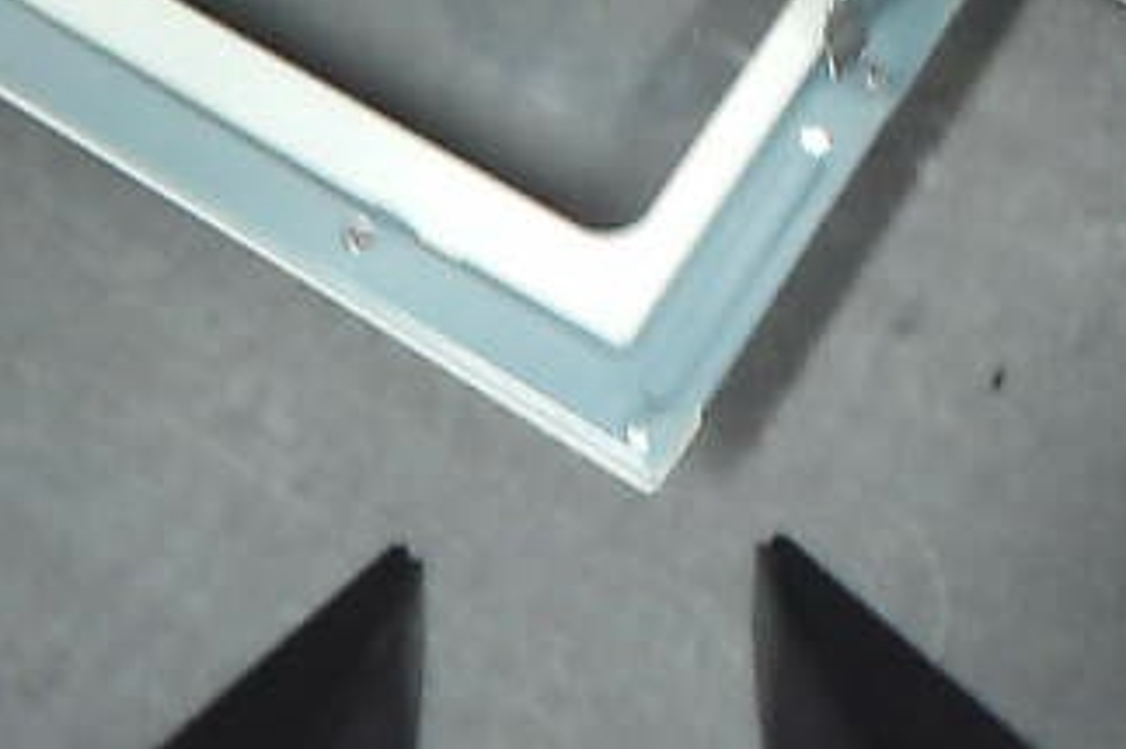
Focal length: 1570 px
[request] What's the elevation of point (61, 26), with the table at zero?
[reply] It's 4 cm up.
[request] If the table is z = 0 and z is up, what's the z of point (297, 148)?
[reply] It's 3 cm up.
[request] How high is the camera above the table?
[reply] The camera is at 36 cm.
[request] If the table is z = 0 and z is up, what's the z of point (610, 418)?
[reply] It's 4 cm up.
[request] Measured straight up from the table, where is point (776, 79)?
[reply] It's 4 cm up.
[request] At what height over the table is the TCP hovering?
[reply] The tips are 24 cm up.
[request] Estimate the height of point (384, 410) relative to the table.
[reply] Its height is 0 cm.
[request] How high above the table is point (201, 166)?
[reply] It's 4 cm up.
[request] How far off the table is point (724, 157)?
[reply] Its height is 3 cm.
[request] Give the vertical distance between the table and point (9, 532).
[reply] Its height is 0 cm.
